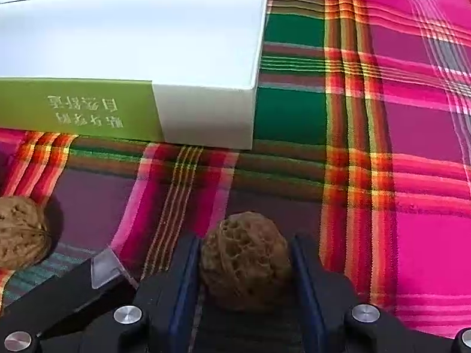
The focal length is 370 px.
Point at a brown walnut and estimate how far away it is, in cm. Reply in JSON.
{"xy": [244, 264], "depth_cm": 10.1}
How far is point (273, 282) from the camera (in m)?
0.101
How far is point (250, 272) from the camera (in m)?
0.100
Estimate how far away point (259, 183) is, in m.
0.145
